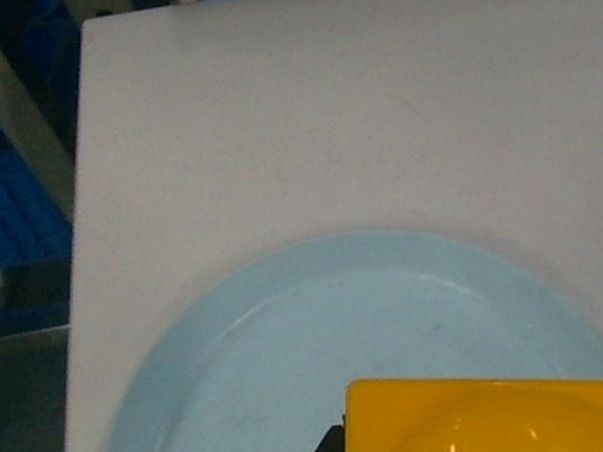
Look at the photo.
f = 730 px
Measured in 3D, the distance from the pale blue plate at (x=276, y=388) to the surface at (x=283, y=252) is two inches.
Measured point to point, the surface at (x=306, y=418) and the surface at (x=24, y=11) are eighteen inches apart.
When the surface at (x=8, y=202) and the pale blue plate at (x=276, y=388) are compared by camera distance, the farther is the surface at (x=8, y=202).
Looking through the camera, the surface at (x=448, y=147) is about thirteen inches away.
Relative to the camera, the surface at (x=351, y=127) sits at a depth of fourteen inches.
In camera coordinates, the surface at (x=24, y=11) has a depth of twenty-three inches.
The surface at (x=306, y=418) sits ten inches from the camera.
